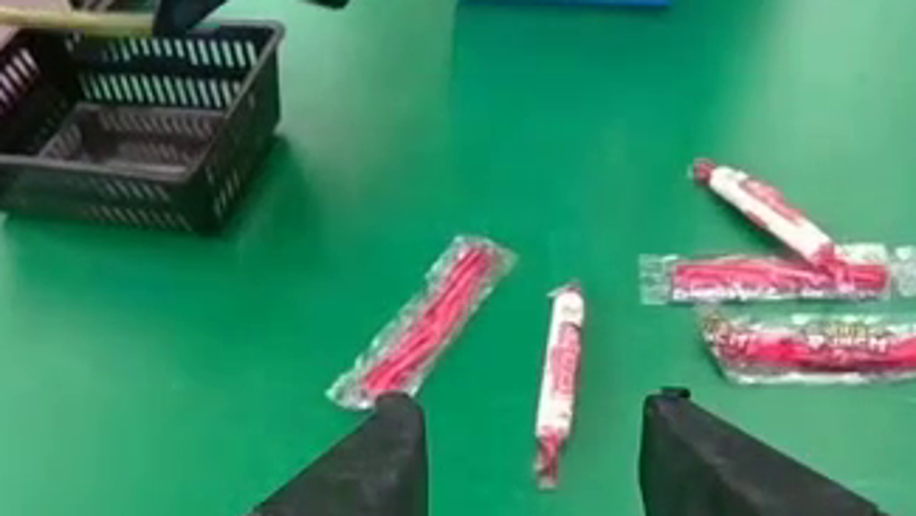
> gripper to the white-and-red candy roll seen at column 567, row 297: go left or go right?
Right.
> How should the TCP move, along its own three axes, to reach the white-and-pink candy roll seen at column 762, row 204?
0.117 m right, then 0.047 m down, then 0.270 m forward.
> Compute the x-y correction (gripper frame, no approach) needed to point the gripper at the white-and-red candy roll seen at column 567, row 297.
0.035 m right, then 0.078 m down.
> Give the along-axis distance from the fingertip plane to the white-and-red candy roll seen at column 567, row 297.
0.245 m.
